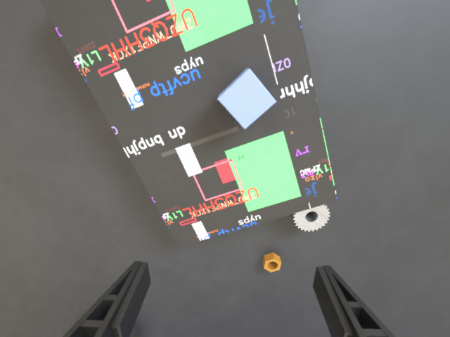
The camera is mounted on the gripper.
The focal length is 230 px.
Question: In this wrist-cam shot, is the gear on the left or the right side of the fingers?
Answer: Right

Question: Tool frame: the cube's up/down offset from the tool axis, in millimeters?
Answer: 52 mm up

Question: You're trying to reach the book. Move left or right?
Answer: Left

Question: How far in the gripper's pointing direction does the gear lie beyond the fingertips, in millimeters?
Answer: Around 143 mm

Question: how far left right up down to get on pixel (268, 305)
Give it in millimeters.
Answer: 53 mm to the right / 228 mm down

